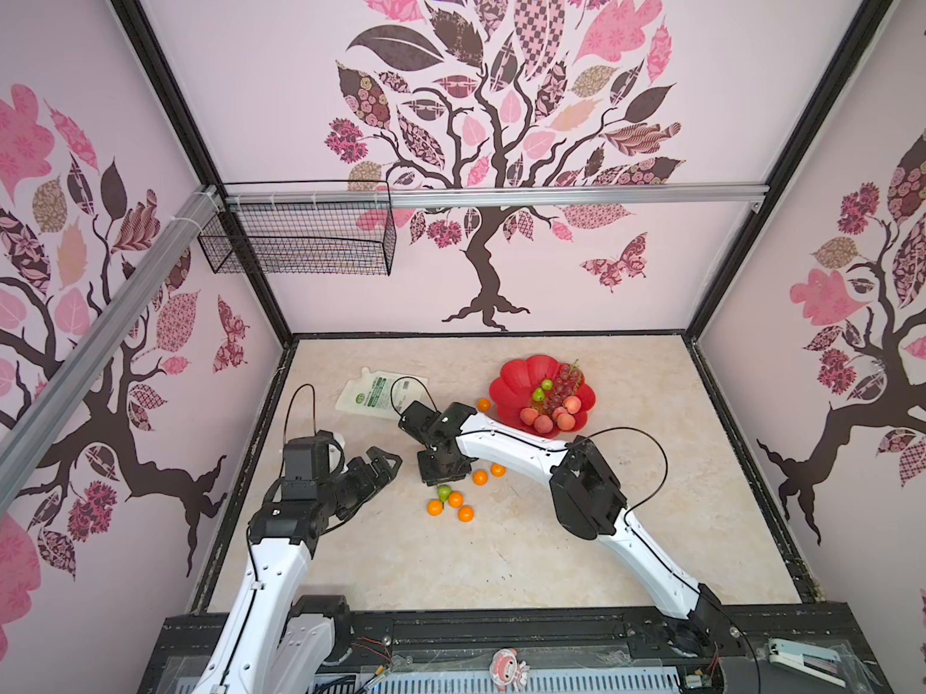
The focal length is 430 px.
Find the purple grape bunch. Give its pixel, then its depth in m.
(569, 377), 1.058 m
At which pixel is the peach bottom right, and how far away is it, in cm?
(543, 423), 100.2 cm
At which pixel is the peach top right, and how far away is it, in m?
(572, 404), 1.035 m
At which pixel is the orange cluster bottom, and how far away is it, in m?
(465, 513), 0.884 m
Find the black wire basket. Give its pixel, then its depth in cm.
(256, 226), 95.5 cm
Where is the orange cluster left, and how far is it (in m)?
(435, 507), 0.891 m
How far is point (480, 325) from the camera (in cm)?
124.9
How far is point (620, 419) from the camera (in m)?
1.055
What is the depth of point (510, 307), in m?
1.216
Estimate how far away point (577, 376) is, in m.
1.062
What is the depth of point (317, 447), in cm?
62.0
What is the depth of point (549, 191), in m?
0.939
